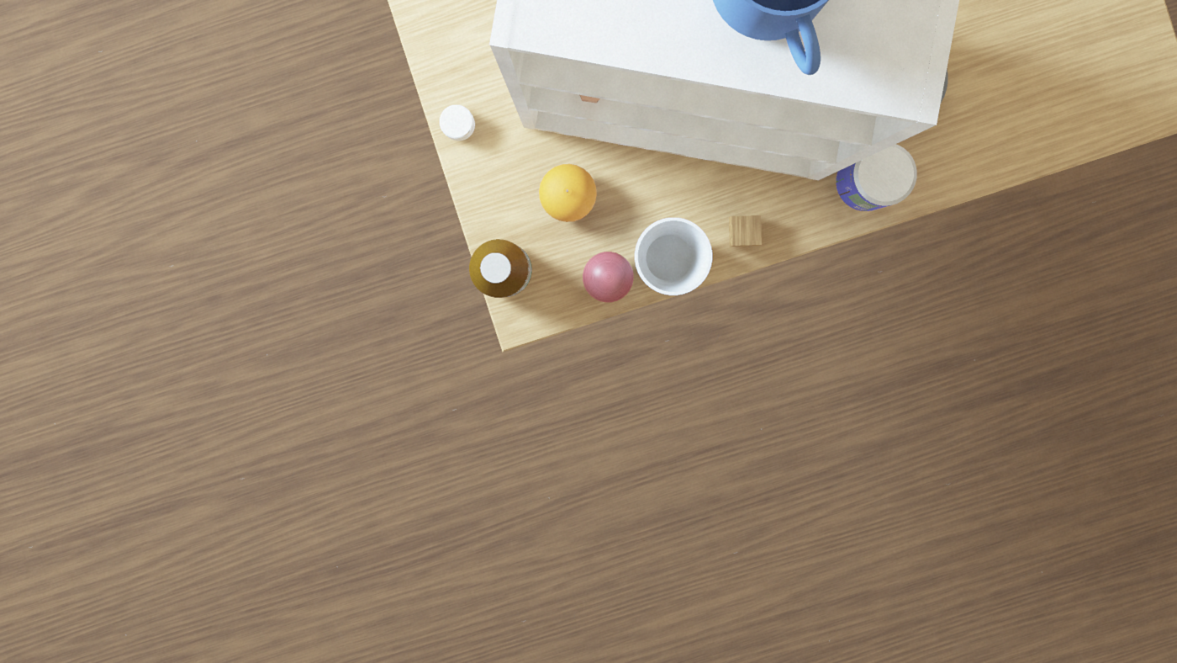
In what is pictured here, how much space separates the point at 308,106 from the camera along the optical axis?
2.497m

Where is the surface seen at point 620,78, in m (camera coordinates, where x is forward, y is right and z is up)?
(1.300, 0.027, 0.218)

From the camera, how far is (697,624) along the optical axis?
2.521 metres

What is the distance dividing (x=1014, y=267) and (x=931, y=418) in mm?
287

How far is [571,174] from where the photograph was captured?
1636 mm

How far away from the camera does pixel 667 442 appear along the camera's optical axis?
8.242 feet

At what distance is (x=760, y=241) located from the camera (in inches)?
65.32

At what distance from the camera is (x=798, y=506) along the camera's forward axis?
2515 mm

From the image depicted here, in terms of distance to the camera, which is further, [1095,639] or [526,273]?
[1095,639]

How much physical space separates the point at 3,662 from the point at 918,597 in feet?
5.043

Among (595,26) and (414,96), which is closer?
(595,26)

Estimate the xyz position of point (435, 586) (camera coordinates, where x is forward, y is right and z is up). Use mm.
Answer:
(2520, -256, -427)

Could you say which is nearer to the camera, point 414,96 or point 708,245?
point 708,245

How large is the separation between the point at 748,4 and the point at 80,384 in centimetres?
180.3

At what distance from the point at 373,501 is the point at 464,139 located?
996mm

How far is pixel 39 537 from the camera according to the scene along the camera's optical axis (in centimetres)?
251.8

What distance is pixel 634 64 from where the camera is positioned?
111.3 cm
